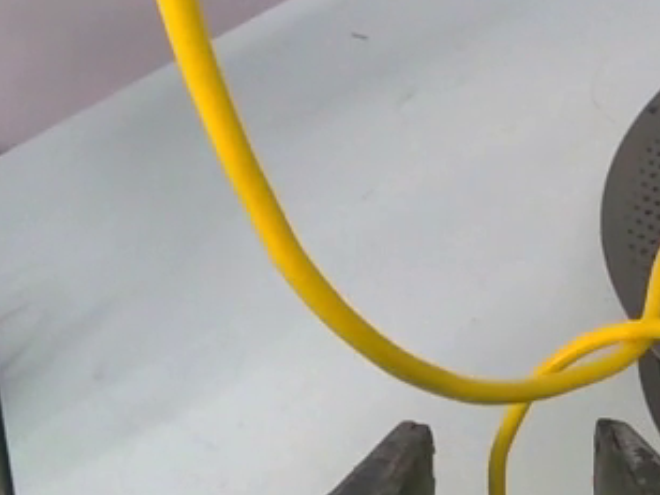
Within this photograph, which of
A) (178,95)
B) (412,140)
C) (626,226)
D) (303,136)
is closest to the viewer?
(626,226)

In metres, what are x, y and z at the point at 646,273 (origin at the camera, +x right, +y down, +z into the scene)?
(0.090, 0.007, 0.252)

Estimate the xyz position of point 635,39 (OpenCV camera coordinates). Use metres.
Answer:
(0.152, -0.104, 0.449)

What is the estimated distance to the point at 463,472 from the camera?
0.313m

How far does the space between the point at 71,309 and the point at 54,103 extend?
24.9cm

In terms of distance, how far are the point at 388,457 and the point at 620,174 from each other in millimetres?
189

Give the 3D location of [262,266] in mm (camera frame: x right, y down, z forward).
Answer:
(-29, 10, 438)

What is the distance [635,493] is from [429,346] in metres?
0.258

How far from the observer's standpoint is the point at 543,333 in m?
0.339

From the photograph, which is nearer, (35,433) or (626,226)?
(626,226)

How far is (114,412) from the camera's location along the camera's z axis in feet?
1.336

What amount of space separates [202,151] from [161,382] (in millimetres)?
166

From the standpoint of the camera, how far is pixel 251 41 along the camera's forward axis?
0.605 m

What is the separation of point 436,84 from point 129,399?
0.220m

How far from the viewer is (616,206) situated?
27.7 cm

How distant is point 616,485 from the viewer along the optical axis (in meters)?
0.108

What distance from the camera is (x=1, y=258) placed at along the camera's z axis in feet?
1.753

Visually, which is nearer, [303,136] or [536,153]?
[536,153]

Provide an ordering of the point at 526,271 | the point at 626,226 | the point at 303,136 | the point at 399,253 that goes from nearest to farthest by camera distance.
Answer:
the point at 626,226, the point at 526,271, the point at 399,253, the point at 303,136

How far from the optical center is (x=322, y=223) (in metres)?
0.443

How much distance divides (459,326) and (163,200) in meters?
0.211

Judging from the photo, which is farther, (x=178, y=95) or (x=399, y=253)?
(x=178, y=95)

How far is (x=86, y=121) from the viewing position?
61.3 centimetres
